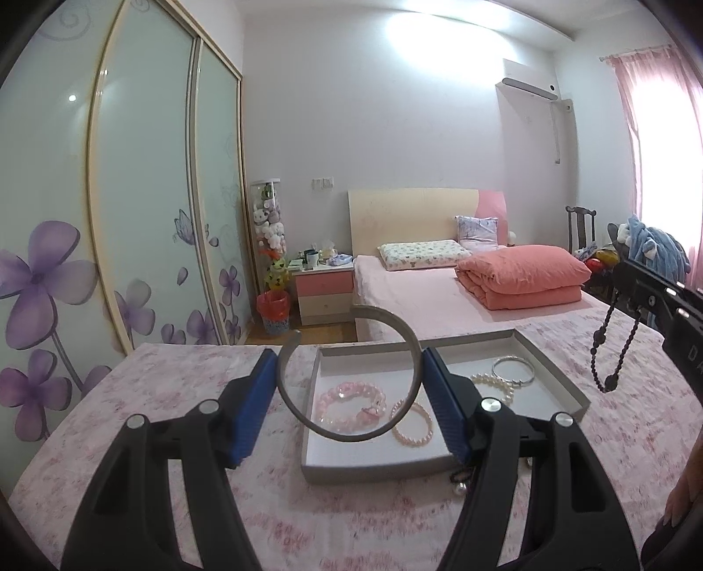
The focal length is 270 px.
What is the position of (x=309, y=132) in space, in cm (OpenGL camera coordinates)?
(-34.8, 130.0, -199.7)

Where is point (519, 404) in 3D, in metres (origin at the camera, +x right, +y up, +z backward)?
(0.212, -0.149, -0.268)

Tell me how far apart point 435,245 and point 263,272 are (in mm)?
1438

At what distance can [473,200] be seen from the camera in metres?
2.163

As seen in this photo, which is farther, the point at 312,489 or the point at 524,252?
the point at 524,252

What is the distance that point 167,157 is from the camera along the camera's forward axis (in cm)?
100.2

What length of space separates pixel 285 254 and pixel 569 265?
2.111 m

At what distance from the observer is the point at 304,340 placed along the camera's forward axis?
6.317 ft

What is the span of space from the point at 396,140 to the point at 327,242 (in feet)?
3.548

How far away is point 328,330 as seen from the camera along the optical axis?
204.1 centimetres

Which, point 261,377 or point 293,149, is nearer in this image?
point 261,377

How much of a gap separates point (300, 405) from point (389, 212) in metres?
2.045

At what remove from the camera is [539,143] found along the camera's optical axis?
2044mm

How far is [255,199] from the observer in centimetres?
199.1

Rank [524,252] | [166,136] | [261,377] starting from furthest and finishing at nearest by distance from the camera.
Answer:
[524,252] → [166,136] → [261,377]

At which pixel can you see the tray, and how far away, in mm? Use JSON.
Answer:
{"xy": [396, 466], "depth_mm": 193}

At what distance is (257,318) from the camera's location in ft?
7.415

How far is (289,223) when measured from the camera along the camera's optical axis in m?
2.222

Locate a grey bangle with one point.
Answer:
(347, 374)
